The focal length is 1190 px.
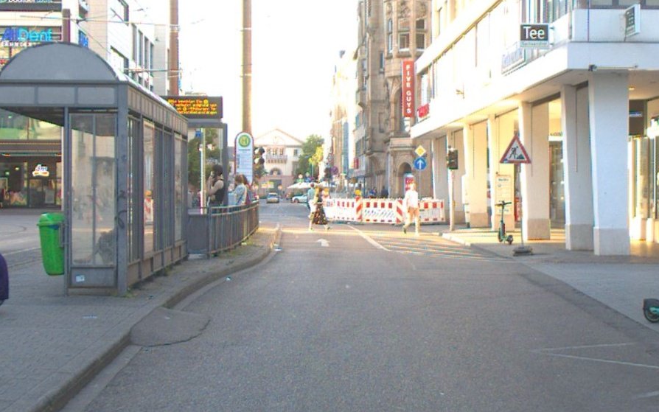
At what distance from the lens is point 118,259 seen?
14916mm

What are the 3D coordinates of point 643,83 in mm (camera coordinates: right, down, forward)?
(8443, -3134, 31861)

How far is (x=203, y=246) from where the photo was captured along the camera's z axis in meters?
23.0

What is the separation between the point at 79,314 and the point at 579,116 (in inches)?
842

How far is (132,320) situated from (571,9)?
1831 cm

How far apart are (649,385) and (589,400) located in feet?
3.90

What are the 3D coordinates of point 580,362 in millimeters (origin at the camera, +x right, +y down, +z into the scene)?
(2316, 1380, 10991)

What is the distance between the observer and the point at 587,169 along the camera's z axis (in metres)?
31.7

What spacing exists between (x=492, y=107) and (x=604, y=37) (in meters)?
13.3

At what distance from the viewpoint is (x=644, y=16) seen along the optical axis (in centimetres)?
2788

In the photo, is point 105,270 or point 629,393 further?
point 105,270

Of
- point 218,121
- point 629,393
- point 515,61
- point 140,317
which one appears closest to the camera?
point 629,393

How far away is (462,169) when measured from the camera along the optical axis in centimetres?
5557

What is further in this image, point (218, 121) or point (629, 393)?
point (218, 121)

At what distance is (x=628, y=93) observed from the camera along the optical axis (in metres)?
35.0

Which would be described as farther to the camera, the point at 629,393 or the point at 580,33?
the point at 580,33

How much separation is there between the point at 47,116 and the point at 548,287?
8.31m

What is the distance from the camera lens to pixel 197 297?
16729mm

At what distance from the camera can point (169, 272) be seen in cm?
1885

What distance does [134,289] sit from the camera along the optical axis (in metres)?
15.2

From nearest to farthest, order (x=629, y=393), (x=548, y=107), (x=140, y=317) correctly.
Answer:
(x=629, y=393), (x=140, y=317), (x=548, y=107)

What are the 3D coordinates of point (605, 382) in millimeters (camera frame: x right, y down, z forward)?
(2288, 1398, 9864)

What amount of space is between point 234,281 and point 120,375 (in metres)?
9.66
